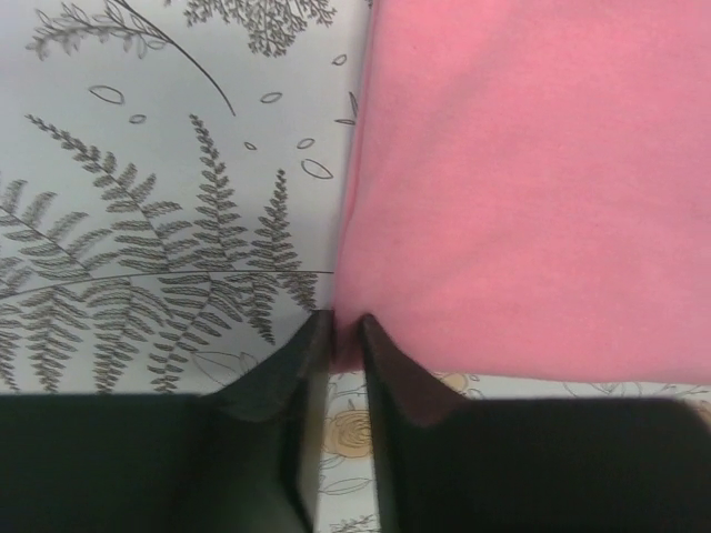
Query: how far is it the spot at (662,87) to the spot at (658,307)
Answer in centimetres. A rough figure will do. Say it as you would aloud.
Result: seven centimetres
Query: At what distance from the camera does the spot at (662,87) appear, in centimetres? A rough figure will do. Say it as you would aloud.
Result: twelve centimetres
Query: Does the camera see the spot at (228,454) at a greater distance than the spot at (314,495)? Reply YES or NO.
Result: NO
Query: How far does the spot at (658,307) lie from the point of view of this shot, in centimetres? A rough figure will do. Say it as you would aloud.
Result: fifteen centimetres
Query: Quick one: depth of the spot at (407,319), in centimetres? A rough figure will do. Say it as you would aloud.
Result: fifteen centimetres
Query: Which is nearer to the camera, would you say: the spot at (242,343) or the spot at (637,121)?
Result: the spot at (637,121)
